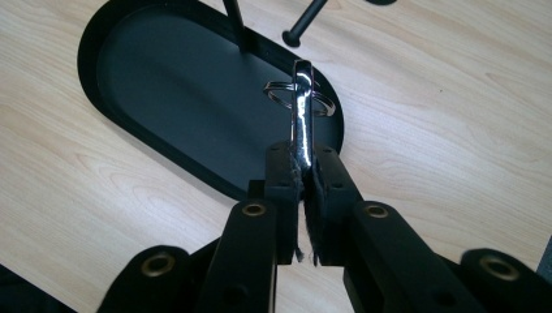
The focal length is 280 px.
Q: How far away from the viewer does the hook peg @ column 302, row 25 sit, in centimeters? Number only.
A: 11.2
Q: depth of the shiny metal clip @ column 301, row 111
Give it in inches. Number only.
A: 3.4
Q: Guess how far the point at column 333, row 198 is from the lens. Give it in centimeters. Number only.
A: 7.7
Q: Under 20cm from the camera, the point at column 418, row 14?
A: No.
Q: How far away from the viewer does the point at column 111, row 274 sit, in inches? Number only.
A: 11.7
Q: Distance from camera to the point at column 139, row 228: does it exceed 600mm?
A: No.
